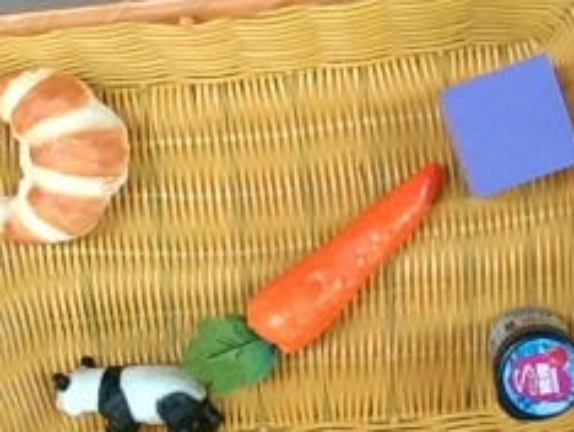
Comparing the purple block located at (506, 119) and the tray located at (278, 106), the physically smaller object is the purple block.
Which way the orange carrot toy located at (234, 352) moves to reach the purple block located at (506, 119), left or right in the image: right.
If the robot picked up the orange carrot toy located at (234, 352), it would carry it to the golden-brown croissant located at (72, 138) by moving it to the left in the frame.
